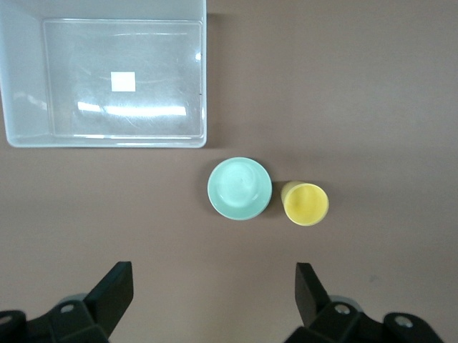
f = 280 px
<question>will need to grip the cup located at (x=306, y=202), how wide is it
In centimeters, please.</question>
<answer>roughly 8.0 cm</answer>
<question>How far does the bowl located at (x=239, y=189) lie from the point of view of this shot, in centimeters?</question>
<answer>About 55.2 cm.</answer>
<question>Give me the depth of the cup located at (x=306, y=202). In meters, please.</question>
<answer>Roughly 0.521 m from the viewpoint.</answer>
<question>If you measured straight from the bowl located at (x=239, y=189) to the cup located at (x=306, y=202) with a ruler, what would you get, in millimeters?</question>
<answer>About 132 mm, straight-line.</answer>
